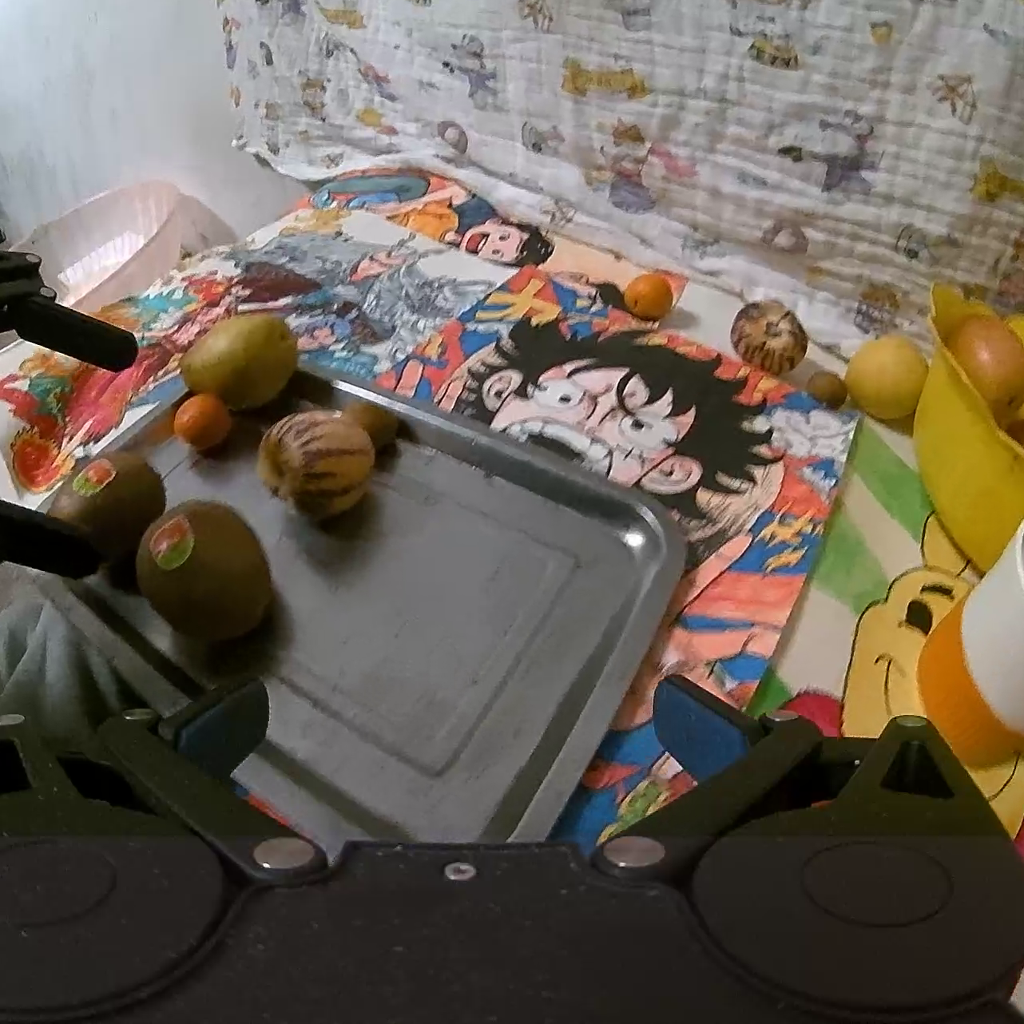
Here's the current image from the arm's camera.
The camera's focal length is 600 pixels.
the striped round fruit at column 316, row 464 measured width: 5.4 cm
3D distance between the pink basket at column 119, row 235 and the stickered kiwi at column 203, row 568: 118.0 cm
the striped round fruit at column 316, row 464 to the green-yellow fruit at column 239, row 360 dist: 10.4 cm
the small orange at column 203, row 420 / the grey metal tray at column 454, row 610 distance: 17.5 cm
